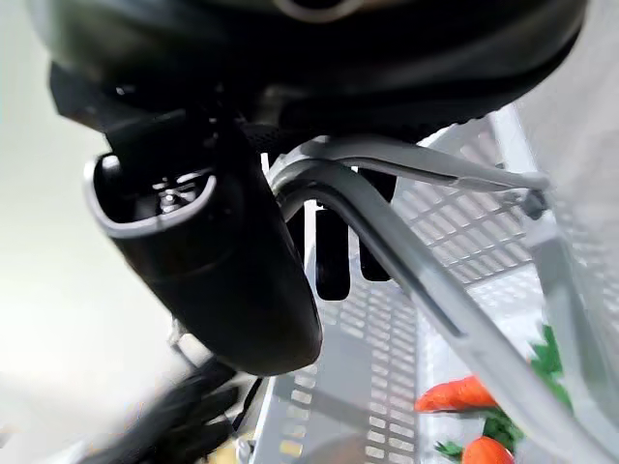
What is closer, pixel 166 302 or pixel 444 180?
pixel 166 302

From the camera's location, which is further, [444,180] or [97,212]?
[444,180]

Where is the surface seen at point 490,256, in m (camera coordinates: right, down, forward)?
(0.198, 0.017, 0.317)

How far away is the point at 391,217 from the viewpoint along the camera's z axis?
77mm

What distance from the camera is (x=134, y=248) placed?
52mm

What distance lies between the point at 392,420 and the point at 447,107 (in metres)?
0.348

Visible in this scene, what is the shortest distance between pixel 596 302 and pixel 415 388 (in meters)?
0.260

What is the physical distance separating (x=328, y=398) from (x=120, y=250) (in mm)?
292

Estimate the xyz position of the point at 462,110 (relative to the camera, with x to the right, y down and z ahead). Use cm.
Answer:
(3.4, -2.9, 6.4)

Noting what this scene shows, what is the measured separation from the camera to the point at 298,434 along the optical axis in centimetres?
26.5

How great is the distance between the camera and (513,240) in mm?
305

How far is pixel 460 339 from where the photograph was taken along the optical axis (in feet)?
0.247

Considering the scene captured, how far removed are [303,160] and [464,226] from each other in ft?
0.920

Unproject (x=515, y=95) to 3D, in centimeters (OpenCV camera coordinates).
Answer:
(4.5, -3.2, 6.3)

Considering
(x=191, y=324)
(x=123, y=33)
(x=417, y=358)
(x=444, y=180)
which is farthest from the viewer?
(x=417, y=358)

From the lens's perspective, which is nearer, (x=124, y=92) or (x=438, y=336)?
(x=124, y=92)

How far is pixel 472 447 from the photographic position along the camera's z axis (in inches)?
10.33

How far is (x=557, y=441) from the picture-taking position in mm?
74

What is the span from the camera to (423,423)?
0.327m

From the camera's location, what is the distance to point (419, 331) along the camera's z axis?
0.389 meters

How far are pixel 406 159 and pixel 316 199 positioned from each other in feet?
0.105

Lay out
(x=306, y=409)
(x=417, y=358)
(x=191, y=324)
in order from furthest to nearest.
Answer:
(x=417, y=358), (x=306, y=409), (x=191, y=324)

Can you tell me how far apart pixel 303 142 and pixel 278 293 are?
39 millimetres
